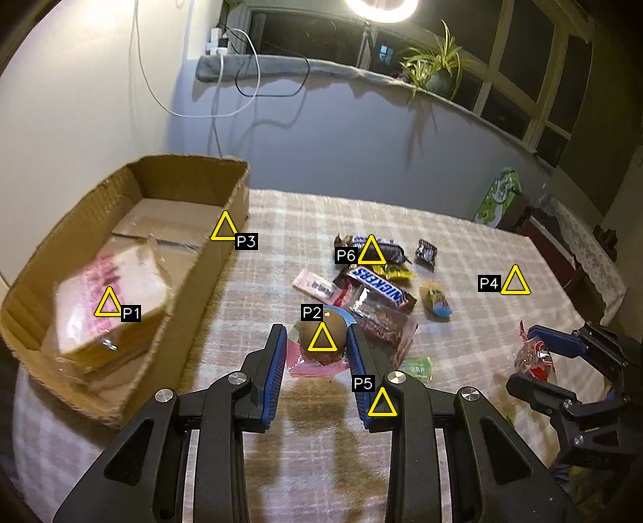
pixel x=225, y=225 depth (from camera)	162mm.
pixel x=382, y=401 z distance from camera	71mm.
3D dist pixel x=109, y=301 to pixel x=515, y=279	446mm.
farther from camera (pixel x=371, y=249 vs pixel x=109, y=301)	Pixel x=371, y=249.
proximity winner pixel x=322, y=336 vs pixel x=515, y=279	Pixel x=322, y=336.
